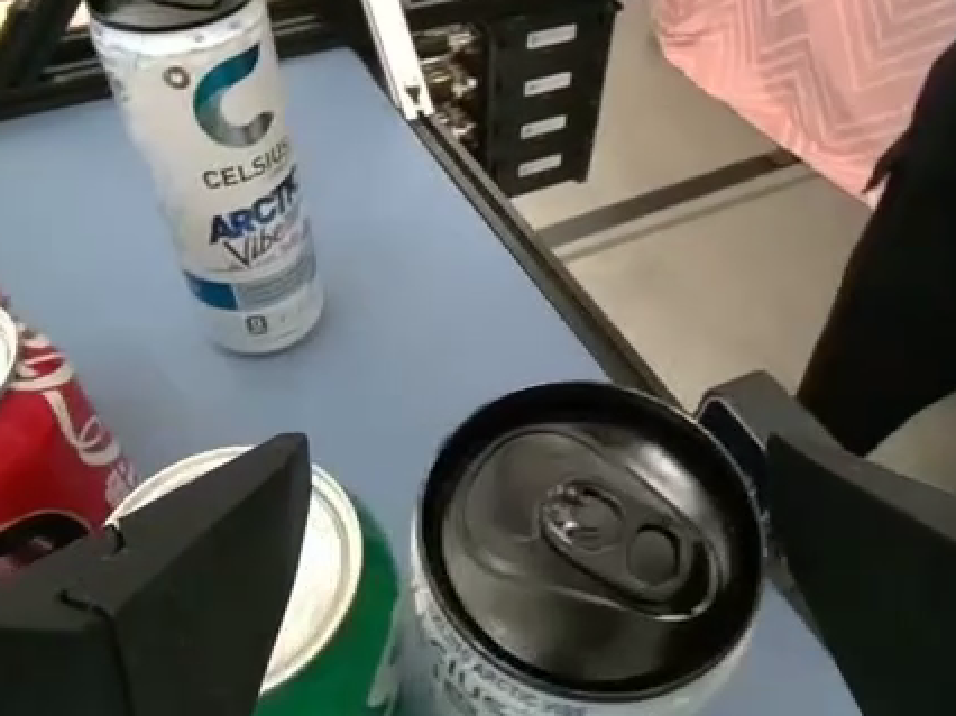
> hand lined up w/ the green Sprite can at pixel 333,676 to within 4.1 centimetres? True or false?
False.
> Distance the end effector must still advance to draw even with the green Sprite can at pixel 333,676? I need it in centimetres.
Approximately 1.5 centimetres.
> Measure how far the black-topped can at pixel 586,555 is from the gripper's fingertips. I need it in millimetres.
Approximately 16 millimetres.
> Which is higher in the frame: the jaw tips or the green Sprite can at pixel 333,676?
The jaw tips.
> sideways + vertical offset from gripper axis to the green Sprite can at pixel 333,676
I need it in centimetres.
3.7 centimetres to the left and 5.6 centimetres down.
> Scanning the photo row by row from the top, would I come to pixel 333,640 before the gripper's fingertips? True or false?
False.
